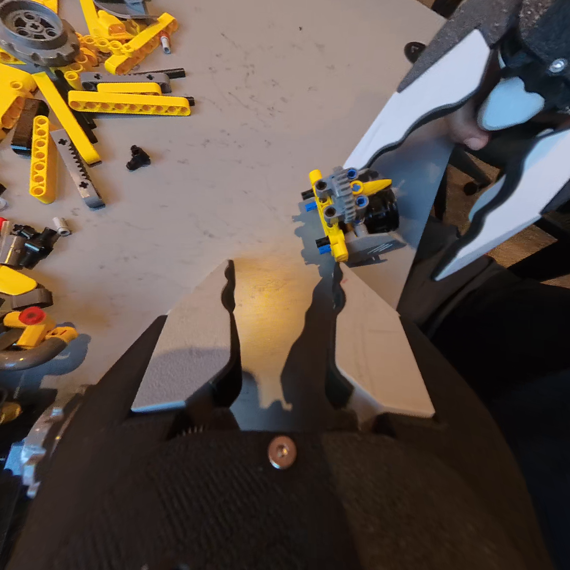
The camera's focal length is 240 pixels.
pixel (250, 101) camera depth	18.7 cm
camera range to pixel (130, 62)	17.2 cm
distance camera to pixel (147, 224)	15.1 cm
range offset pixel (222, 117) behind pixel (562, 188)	5.1 cm
